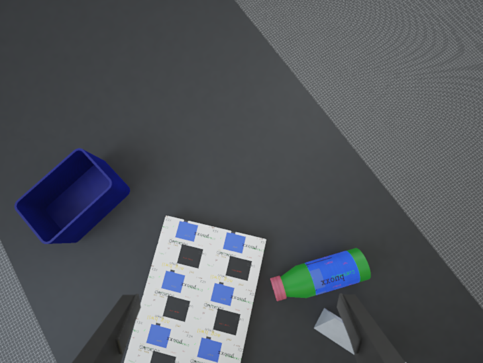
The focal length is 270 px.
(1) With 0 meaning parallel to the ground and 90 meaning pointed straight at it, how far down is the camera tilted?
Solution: 78°.
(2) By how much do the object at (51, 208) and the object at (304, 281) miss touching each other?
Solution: 25.0 cm.
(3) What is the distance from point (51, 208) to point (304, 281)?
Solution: 39.4 cm.
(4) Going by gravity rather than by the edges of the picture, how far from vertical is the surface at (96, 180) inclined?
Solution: 90°.
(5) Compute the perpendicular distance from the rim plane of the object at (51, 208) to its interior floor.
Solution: 5.5 cm.
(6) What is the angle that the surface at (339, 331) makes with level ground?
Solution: 58°.
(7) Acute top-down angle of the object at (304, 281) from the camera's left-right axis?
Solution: 16°.
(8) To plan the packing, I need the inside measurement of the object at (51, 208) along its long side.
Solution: 11.3 cm.
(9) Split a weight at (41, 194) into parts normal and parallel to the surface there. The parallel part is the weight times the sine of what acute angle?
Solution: 90°.
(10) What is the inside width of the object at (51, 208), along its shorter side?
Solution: 7.3 cm.
